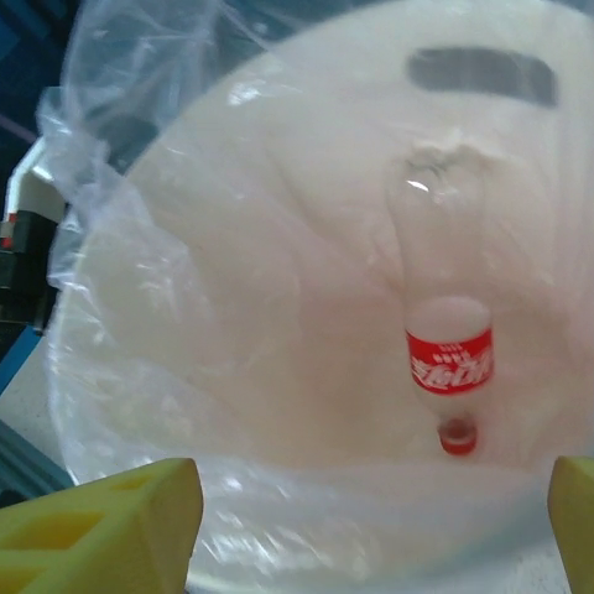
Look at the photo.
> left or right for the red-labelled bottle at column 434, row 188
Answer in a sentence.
Relative to my fingers, the red-labelled bottle at column 434, row 188 is on my right.
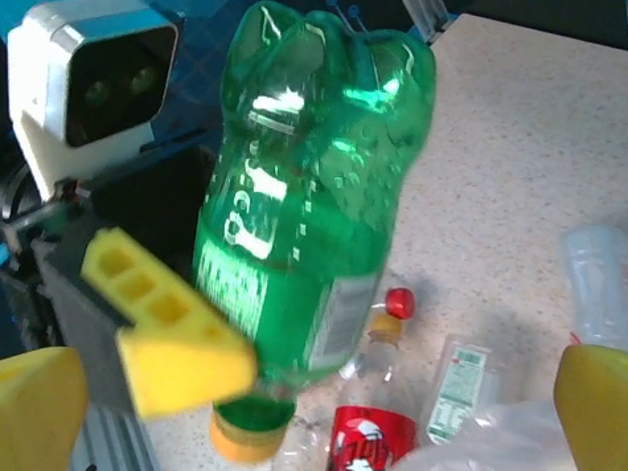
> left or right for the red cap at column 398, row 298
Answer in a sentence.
Relative to my fingers, the red cap at column 398, row 298 is on my right.
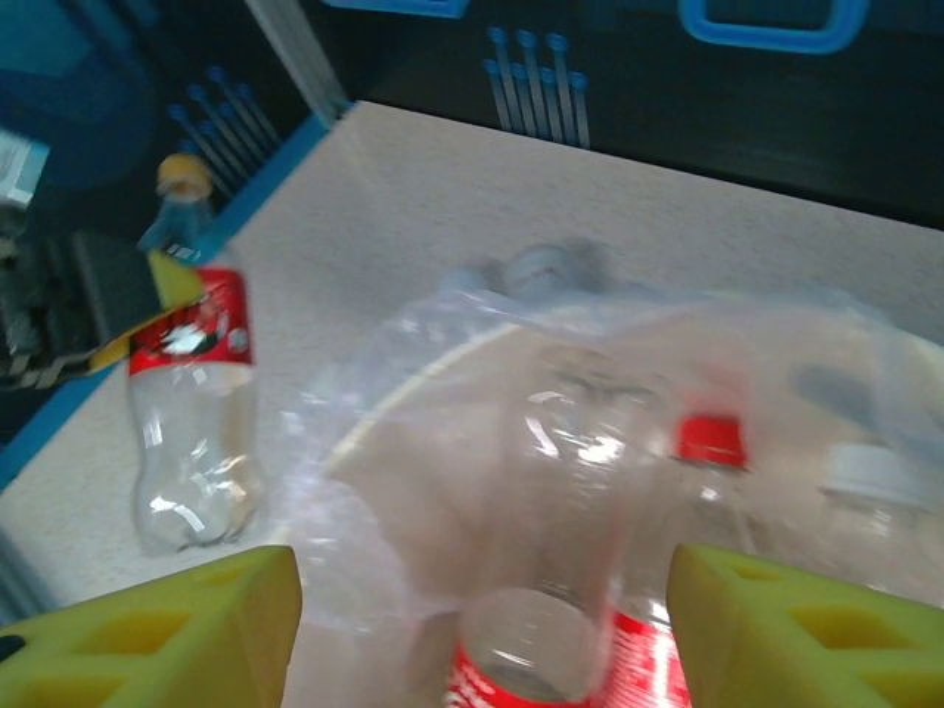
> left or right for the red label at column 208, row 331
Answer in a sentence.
Relative to my fingers, the red label at column 208, row 331 is on my left.
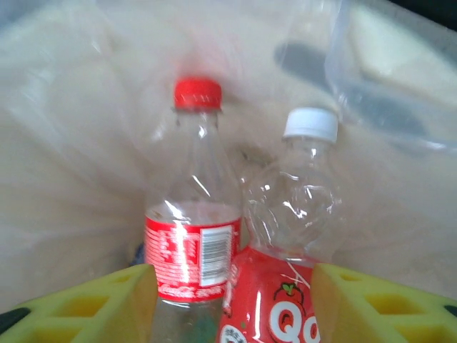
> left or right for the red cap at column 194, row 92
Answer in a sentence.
Relative to my fingers, the red cap at column 194, row 92 is on my left.
